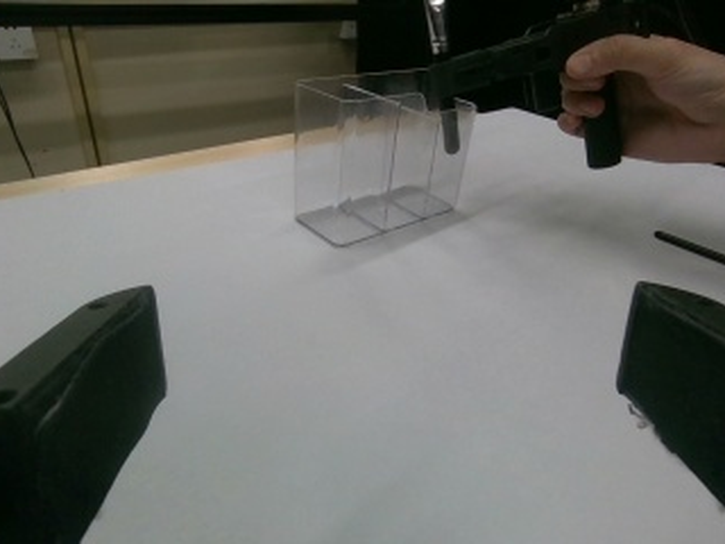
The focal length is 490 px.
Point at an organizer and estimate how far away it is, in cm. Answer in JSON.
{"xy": [379, 164], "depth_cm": 32.7}
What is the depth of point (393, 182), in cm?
34.3
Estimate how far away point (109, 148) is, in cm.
143.2
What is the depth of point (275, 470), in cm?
19.4
